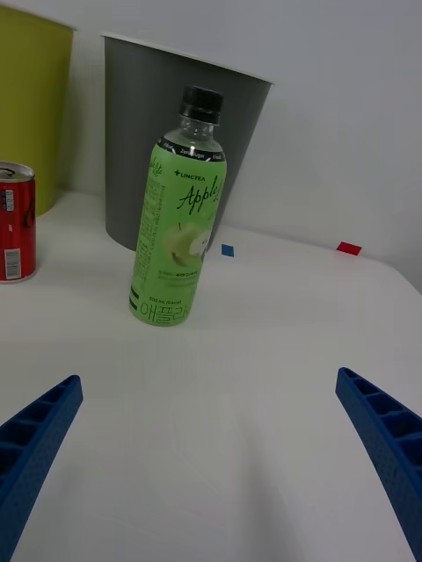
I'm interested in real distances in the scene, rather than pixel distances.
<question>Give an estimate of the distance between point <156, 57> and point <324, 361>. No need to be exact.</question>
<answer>34 centimeters</answer>
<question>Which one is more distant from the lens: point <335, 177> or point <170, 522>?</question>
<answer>Point <335, 177></answer>
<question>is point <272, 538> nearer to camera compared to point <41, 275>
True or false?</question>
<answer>True</answer>
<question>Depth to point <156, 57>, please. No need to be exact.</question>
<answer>33 centimeters</answer>
